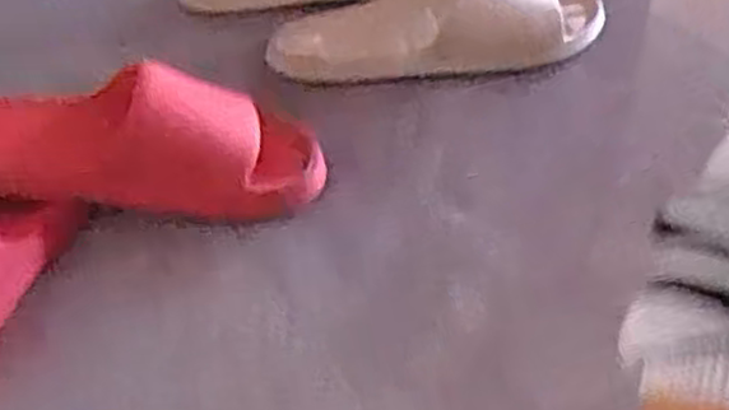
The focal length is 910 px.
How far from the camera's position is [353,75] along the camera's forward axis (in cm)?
72.9

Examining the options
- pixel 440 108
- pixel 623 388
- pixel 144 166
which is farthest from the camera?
pixel 440 108

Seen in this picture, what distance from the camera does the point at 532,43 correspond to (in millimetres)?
750

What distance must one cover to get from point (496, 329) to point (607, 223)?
0.110 m

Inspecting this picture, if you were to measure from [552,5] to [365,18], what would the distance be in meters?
0.156

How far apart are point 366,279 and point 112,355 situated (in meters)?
0.162

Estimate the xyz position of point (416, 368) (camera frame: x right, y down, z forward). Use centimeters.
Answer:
(2.9, 9.3, 51.8)

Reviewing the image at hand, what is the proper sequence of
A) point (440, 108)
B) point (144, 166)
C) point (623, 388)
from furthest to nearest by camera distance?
point (440, 108)
point (144, 166)
point (623, 388)

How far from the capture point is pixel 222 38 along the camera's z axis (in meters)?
0.810

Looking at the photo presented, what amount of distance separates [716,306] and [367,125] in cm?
44.8

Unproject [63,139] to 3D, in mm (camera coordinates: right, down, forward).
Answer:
(-201, -44, 597)

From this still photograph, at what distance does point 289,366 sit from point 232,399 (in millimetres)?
38

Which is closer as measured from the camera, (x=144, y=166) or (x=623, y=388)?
(x=623, y=388)

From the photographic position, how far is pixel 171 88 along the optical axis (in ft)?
1.995

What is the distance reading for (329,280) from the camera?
572mm

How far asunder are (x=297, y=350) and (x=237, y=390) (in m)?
0.042

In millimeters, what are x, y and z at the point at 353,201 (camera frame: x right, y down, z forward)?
(-8, -2, 626)

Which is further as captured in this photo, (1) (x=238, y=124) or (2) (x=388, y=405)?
(1) (x=238, y=124)

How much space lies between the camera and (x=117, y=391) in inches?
20.03

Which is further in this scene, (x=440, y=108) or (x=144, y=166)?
(x=440, y=108)

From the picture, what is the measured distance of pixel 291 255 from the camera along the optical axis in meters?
0.586

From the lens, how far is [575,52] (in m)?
0.747

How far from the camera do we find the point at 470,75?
0.739 metres
